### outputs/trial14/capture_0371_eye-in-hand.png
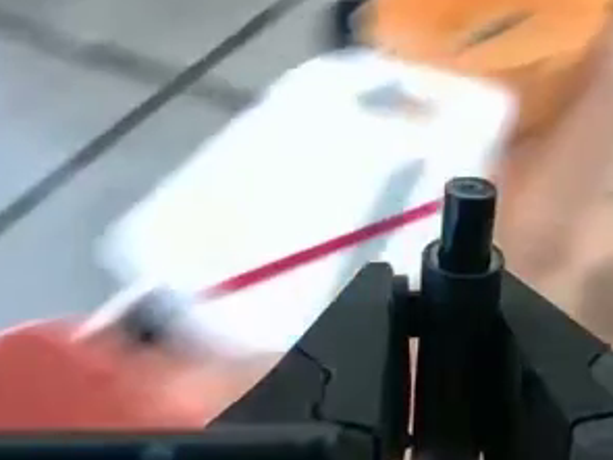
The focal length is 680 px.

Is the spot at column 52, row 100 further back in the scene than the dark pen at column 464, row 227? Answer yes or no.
Yes
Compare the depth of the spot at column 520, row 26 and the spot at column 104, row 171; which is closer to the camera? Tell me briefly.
The spot at column 520, row 26, it seems.
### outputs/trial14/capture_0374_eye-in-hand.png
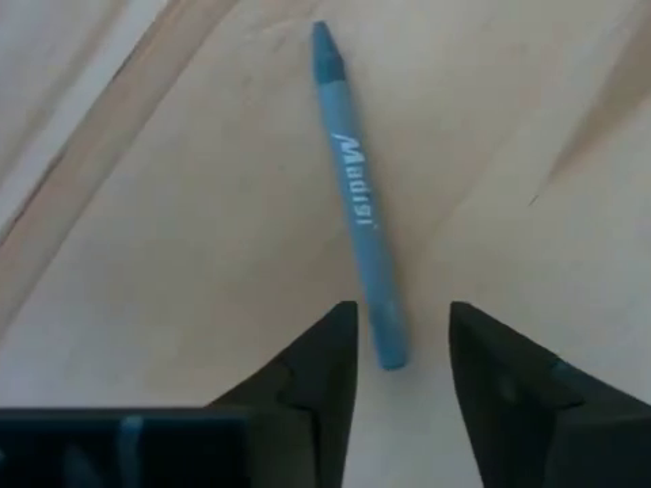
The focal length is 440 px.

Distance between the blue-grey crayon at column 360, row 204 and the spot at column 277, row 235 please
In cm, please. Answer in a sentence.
They're about 2.3 cm apart.
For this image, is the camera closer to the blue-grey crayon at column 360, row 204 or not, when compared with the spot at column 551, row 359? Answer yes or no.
No
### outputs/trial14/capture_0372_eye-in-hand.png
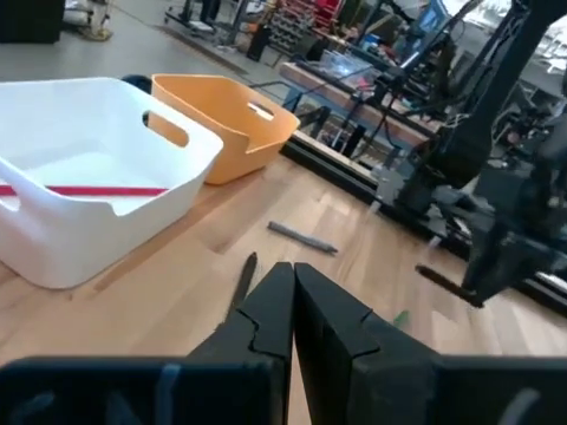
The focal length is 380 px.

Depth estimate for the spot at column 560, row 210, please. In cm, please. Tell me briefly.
About 35.0 cm.
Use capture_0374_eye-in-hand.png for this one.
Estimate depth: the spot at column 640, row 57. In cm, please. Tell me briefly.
11.3 cm, roughly.
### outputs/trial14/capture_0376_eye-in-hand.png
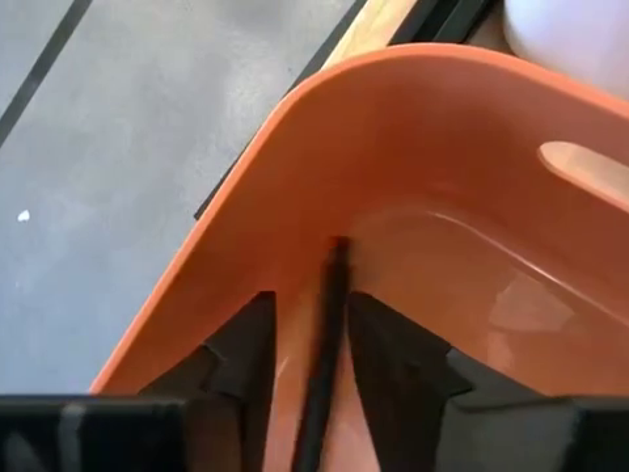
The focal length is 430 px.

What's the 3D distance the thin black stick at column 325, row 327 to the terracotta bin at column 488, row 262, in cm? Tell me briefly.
roughly 5.8 cm
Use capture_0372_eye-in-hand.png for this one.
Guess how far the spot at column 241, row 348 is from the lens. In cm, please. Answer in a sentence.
It's roughly 6.0 cm from the lens.
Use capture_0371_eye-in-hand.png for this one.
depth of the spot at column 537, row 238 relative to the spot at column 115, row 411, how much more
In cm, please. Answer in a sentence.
It's 7.9 cm farther away.
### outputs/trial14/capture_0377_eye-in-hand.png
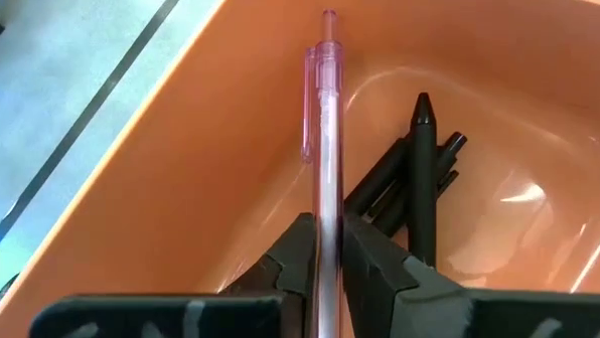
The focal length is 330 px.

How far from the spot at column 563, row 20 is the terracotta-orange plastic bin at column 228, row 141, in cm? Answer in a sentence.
I get 11.5 cm.
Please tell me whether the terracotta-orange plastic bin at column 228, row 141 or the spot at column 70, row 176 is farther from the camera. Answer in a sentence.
The spot at column 70, row 176 is the more distant one.
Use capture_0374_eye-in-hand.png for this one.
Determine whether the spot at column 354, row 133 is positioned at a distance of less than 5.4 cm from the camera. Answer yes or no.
No
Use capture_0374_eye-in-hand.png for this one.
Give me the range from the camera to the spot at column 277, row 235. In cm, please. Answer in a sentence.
I'd say 11.6 cm.
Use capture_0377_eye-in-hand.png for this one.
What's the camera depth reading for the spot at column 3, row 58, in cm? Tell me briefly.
177.2 cm.
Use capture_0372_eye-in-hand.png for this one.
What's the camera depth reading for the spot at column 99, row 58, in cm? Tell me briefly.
318.6 cm from the camera.
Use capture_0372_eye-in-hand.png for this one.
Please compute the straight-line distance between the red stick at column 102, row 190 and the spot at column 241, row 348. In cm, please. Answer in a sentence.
The distance is about 33.0 cm.
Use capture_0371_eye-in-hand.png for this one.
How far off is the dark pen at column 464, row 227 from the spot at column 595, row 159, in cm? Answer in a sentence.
It comes to 39.9 cm.
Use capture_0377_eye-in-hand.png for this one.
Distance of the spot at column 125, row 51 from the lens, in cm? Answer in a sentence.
The camera is 150.4 cm from the spot at column 125, row 51.
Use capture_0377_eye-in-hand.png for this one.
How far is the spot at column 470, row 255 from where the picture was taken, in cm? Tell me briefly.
12.4 cm.
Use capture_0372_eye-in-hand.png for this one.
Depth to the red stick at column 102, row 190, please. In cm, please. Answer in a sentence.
I'd estimate 34.4 cm.
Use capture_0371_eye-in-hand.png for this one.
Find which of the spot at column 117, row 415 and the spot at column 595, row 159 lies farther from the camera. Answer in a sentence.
The spot at column 595, row 159 is further away.
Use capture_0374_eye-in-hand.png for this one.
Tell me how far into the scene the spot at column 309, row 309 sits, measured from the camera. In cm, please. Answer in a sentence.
The camera is 11.9 cm from the spot at column 309, row 309.
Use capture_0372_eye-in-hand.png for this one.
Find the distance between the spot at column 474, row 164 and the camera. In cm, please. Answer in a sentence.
I'd say 56.9 cm.
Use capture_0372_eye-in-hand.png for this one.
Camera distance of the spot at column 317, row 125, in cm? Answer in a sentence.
It's roughly 246.2 cm from the lens.
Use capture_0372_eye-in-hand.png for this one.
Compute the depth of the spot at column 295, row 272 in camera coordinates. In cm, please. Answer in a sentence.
I'd say 9.8 cm.
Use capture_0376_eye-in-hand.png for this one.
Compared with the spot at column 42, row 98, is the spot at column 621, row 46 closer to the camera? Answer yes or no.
Yes
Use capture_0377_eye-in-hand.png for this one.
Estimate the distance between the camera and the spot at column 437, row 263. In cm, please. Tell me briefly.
Depth: 12.6 cm.
